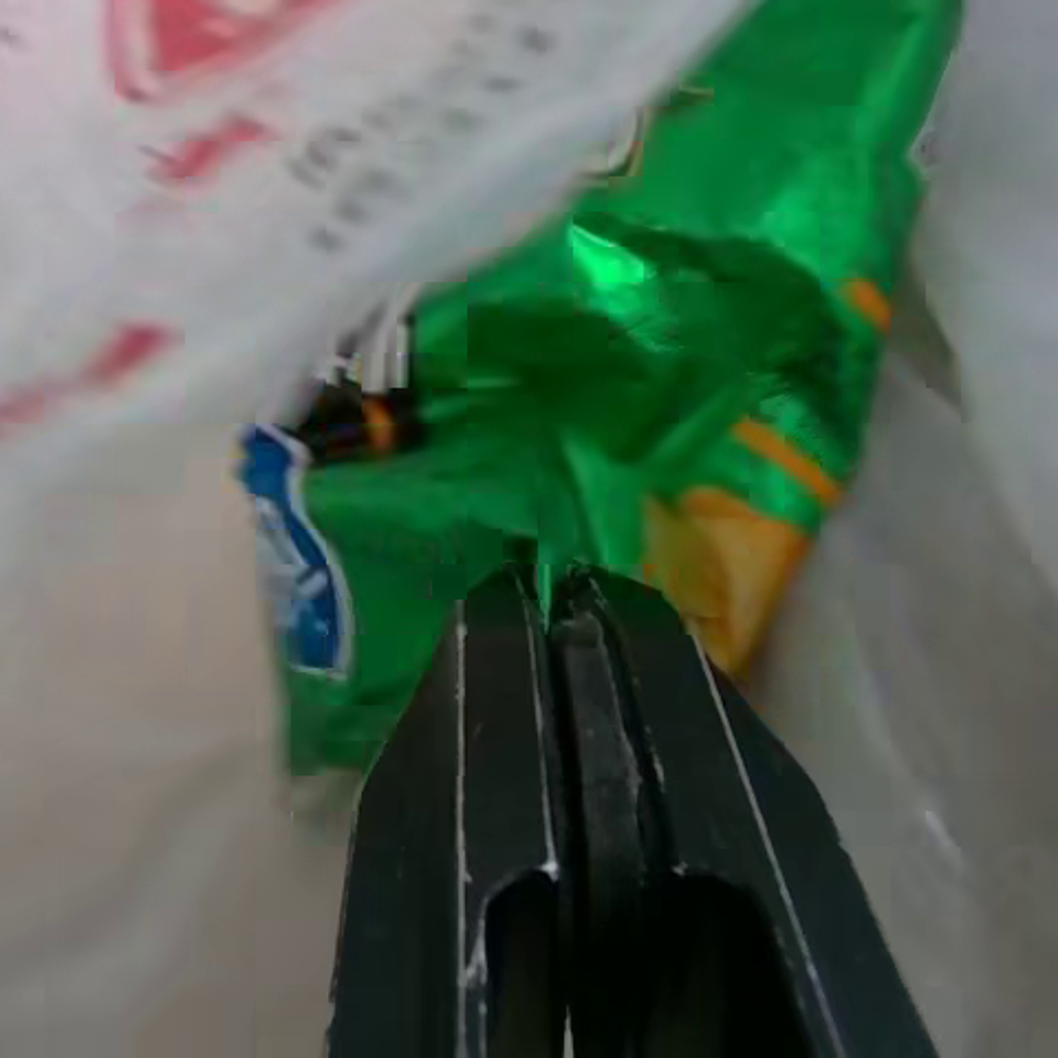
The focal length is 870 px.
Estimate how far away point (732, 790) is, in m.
0.06
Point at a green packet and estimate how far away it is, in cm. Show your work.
Pixel: (635, 397)
Opposite edges: (516, 250), (784, 583)
Apparent span = sqrt((784 - 516)**2 + (583 - 250)**2) = 427 px
Actual span ~ 5.5 cm
Depth = focal length * actual span / apparent span = 870 * 5.5 / 427 = 11.2 cm
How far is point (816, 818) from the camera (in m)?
0.06
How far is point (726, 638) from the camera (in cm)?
11.2
